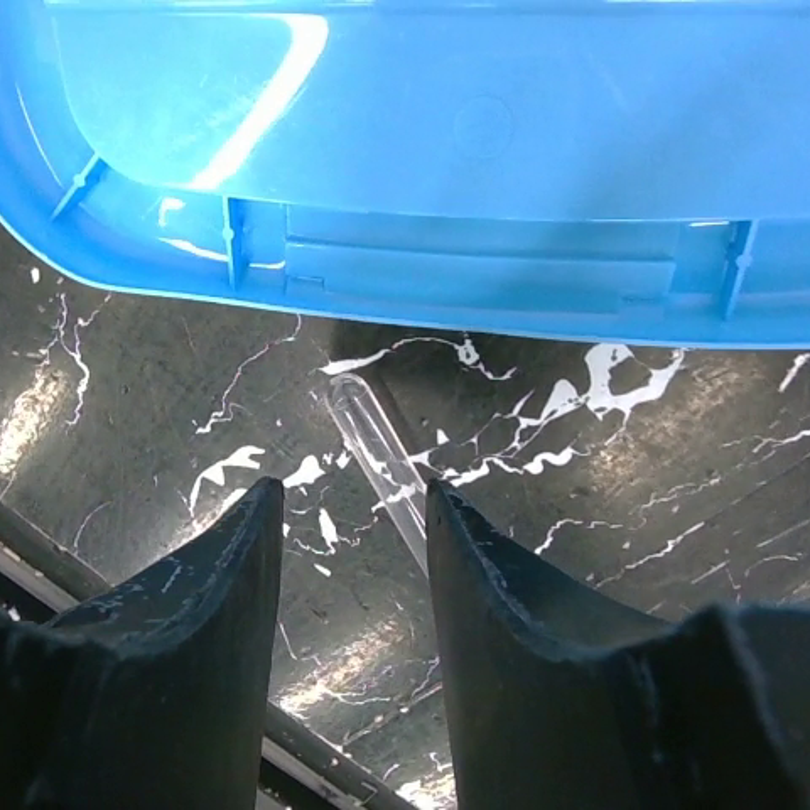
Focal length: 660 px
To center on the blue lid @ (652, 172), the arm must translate right.
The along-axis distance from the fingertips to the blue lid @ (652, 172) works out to 4 centimeters.
